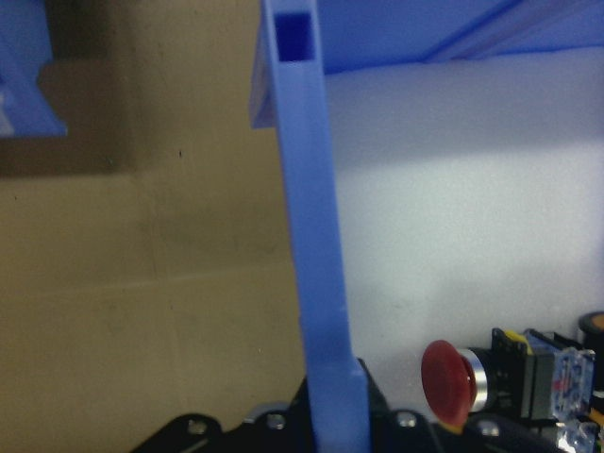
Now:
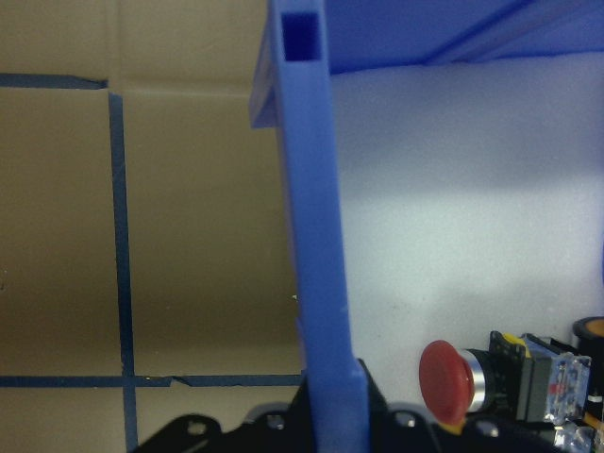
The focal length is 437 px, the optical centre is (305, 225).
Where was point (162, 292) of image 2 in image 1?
out of view
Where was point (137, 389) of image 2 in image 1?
out of view
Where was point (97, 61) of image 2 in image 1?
out of view
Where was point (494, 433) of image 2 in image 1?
on the gripper
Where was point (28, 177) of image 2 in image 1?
out of view
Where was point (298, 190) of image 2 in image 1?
moved
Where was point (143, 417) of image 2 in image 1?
out of view
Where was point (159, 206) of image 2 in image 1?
out of view
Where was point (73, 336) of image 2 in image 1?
out of view
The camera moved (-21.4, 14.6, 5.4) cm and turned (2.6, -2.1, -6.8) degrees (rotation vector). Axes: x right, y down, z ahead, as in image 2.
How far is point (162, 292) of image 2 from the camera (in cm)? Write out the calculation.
Same point in image 1: out of view, so can't triangulate
Estimated depth ≈ 34.6 cm
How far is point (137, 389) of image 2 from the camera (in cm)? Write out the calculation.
Same point in image 1: out of view, so can't triangulate
Estimated depth ≈ 35.7 cm
